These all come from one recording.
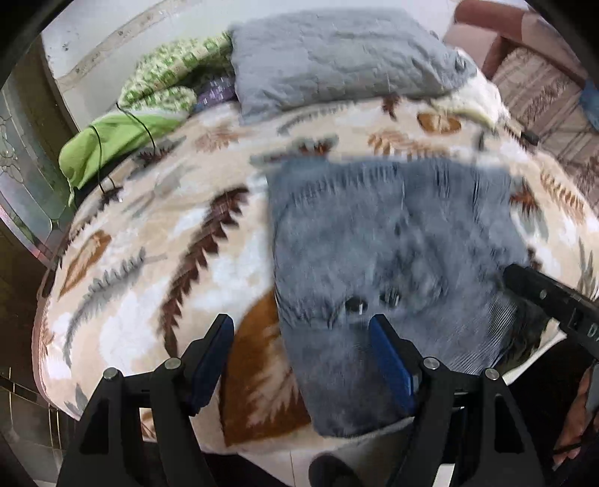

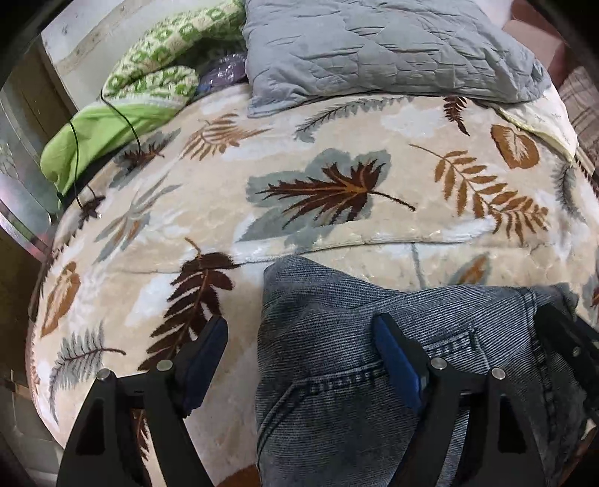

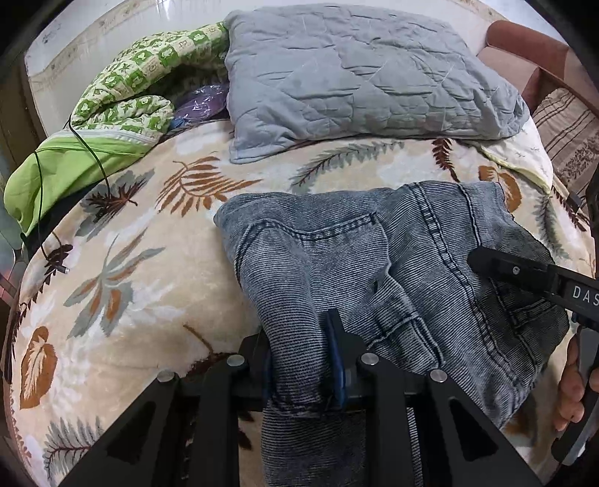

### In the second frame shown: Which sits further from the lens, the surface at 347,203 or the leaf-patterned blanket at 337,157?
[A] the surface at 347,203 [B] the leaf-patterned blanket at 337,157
B

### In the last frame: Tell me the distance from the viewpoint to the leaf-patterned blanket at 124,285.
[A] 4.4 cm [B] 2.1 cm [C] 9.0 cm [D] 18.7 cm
D

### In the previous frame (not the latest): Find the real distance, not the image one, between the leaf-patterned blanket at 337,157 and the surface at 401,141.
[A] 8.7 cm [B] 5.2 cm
A

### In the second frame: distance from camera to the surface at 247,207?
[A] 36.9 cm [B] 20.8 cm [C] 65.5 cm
B

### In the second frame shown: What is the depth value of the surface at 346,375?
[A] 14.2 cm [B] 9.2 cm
B

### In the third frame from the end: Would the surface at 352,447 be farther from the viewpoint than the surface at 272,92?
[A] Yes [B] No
B

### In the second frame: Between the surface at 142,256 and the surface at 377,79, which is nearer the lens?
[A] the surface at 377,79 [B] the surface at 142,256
B

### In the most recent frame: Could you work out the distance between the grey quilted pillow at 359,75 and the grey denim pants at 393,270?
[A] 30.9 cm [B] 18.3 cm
A

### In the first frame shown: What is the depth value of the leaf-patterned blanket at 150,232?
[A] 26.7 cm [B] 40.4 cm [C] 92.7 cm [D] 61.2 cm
A

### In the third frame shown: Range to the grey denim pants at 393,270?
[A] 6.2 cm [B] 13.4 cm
B

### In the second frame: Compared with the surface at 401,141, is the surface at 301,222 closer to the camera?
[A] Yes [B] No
A

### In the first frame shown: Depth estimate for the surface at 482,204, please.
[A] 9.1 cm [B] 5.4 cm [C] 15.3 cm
C

